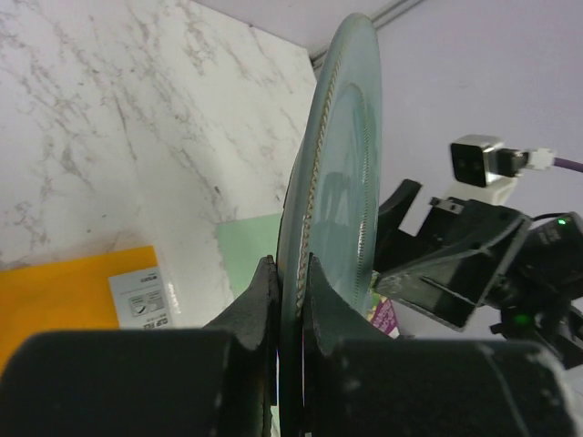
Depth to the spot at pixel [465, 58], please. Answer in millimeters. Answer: 716 mm
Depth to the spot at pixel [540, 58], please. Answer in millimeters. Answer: 648 mm
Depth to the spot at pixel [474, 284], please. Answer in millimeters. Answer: 271 mm
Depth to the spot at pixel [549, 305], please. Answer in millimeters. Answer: 342 mm
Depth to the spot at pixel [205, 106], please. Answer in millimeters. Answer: 529 mm
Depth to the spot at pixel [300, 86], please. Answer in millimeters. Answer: 772 mm
